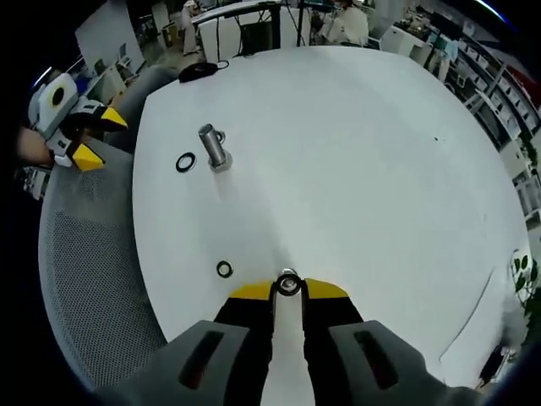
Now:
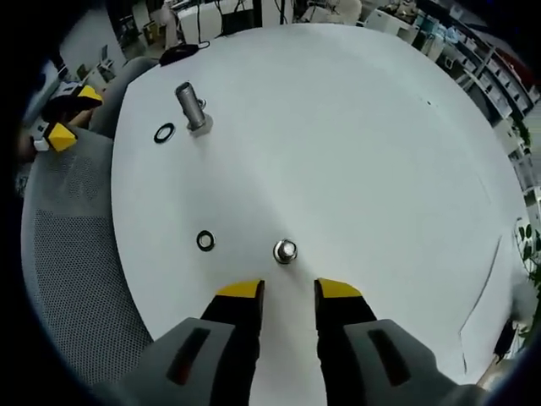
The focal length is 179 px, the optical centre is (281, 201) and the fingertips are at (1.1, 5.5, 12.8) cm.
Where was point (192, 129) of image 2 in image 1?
[213, 165]
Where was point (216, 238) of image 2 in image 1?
[233, 267]
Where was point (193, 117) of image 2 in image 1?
[214, 155]
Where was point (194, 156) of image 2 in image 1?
[214, 191]
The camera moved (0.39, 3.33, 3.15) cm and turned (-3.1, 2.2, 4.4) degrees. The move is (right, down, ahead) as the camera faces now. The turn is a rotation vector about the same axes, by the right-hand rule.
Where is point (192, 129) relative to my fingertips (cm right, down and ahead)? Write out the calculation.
In image 1: (213, 165)
Lens distortion: too large to triangulate
Depth ≈ 18.1 cm
Right of the camera ≈ -10.7 cm
Down from the camera ≈ -8.6 cm
From the fingertips = (right, down, depth) - fingertips = (-10.7, -8.6, 18.1) - (1.1, 5.5, 12.8) = (-11.8, -14.1, 5.3) cm
Would closing now pinch that exact spot? no
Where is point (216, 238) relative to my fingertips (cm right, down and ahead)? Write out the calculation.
In image 1: (233, 267)
Lens distortion: too large to triangulate
Depth ≈ 15.2 cm
Right of the camera ≈ -5.9 cm
Down from the camera ≈ 3.3 cm
From the fingertips = (right, down, depth) - fingertips = (-5.9, 3.3, 15.2) - (1.1, 5.5, 12.8) = (-7.0, -2.2, 2.4) cm
Would closing now pinch that exact spot? no
